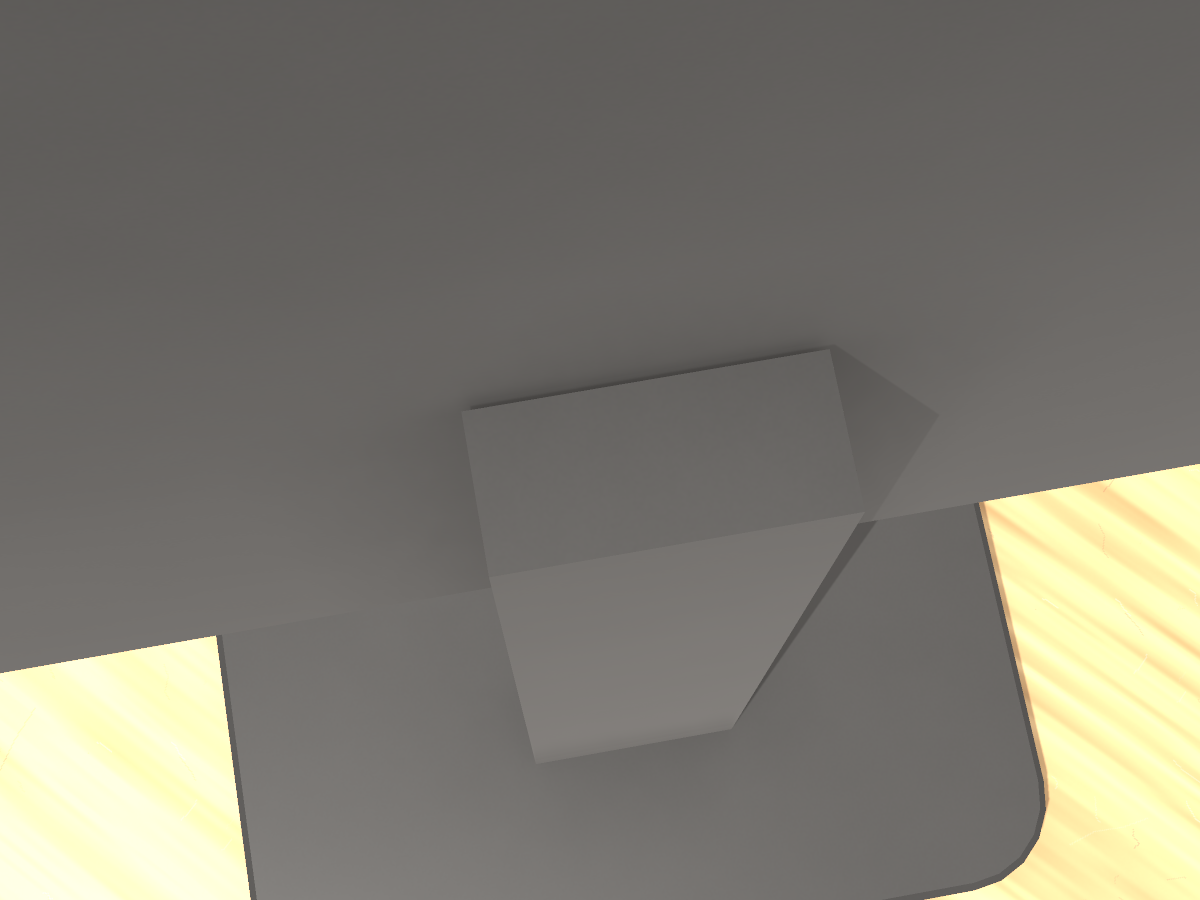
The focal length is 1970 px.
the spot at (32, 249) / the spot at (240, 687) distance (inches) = 13.9
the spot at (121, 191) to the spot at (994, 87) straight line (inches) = 3.6
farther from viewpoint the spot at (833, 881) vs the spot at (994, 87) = spot at (833, 881)
